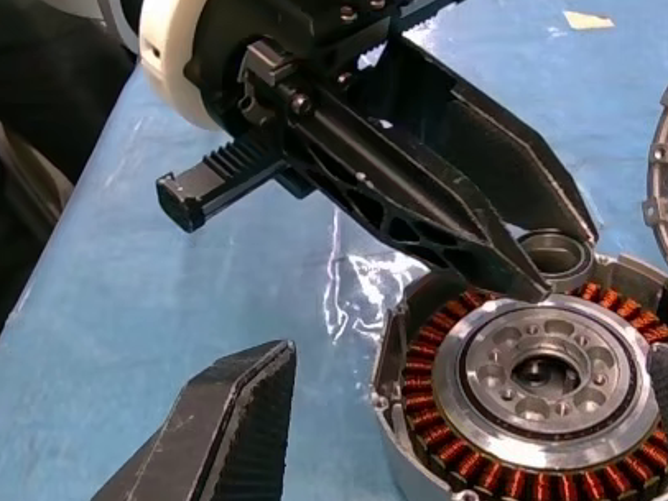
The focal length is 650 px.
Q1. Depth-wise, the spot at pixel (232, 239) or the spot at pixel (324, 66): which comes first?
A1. The spot at pixel (324, 66)

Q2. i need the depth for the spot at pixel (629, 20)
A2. 37.7 cm

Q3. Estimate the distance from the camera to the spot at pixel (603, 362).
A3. 17.0 cm

